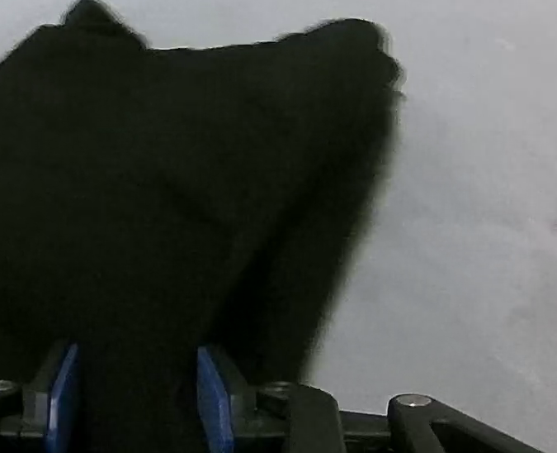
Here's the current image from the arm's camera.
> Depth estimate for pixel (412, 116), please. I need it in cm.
around 28.1cm
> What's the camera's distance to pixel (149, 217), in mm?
around 171mm
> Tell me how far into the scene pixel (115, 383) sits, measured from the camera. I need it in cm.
around 13.7cm
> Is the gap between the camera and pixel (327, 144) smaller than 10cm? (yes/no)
no
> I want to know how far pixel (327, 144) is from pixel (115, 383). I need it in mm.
around 104mm
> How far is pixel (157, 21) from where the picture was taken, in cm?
around 37.2cm
